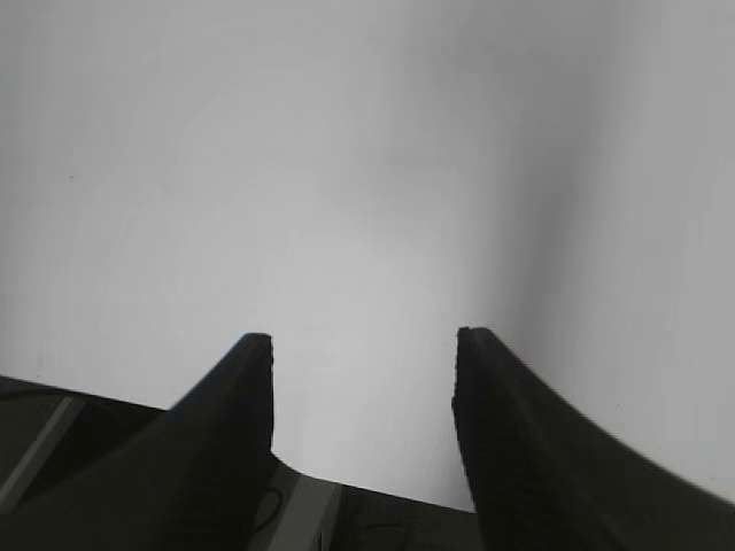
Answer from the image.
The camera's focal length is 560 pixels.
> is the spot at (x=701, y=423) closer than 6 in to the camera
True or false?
false
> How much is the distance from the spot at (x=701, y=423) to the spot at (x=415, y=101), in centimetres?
approx. 24.8 cm
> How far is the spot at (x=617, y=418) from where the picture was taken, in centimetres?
approx. 33.3 cm
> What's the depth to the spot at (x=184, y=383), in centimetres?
approx. 35.9 cm
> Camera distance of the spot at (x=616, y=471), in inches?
approx. 2.8 in
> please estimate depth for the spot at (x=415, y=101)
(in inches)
approx. 12.5 in
